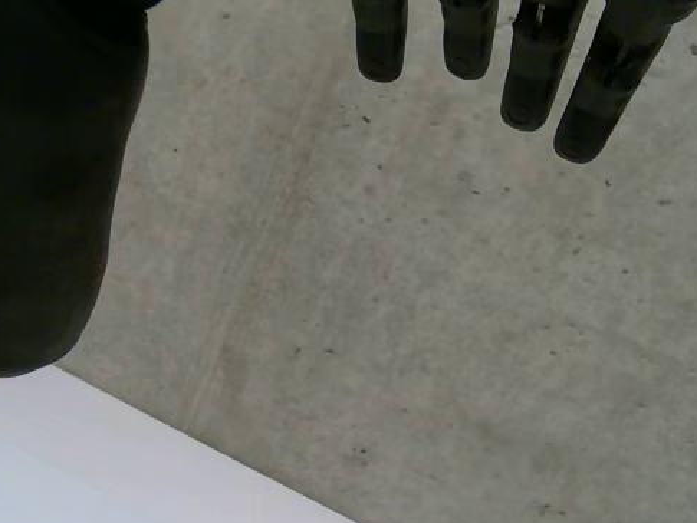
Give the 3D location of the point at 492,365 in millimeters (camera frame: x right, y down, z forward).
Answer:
(154, 112, 602)

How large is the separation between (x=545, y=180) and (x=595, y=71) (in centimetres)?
49.2

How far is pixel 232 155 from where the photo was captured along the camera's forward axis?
2.245ft

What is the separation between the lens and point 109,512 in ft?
1.604

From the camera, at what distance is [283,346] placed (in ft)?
2.172

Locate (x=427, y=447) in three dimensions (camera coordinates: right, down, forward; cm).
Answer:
(8.7, 20.6, 61.7)

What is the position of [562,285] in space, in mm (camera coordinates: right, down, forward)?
(223, 25, 586)

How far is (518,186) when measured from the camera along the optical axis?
0.601m

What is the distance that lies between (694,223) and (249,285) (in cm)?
48.2

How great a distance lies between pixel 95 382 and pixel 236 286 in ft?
0.765

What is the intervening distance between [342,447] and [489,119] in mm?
398

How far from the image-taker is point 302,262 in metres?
0.659

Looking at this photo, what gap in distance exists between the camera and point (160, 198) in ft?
2.320

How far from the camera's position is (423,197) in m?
0.625

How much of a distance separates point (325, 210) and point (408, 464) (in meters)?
0.301

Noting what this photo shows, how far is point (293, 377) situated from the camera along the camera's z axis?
25.90 inches

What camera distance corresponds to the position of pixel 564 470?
0.581 metres

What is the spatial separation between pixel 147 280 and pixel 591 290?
519 mm
